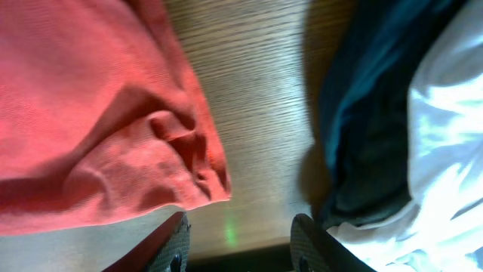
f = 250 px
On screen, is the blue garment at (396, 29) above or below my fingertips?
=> Above.
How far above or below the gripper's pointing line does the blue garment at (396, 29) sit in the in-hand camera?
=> Up by 2.7 inches.
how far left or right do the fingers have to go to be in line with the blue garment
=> Right by 2.2 inches.
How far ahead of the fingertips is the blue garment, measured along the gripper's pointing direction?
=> About 0.9 inches.
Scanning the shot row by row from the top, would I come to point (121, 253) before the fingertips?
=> No.
